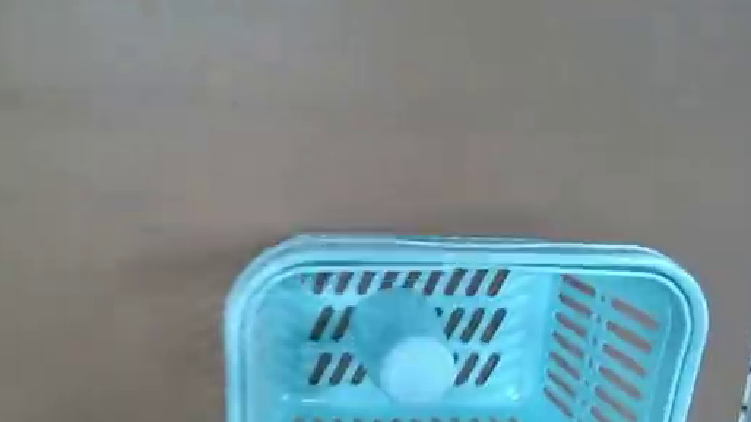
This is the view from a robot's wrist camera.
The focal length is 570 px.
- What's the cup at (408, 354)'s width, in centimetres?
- 6.2 cm.
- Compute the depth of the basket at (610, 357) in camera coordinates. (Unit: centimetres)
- 39.5 cm.
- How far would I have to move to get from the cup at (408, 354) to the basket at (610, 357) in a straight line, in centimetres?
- 14.4 cm.
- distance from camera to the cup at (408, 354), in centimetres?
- 38.8 cm.
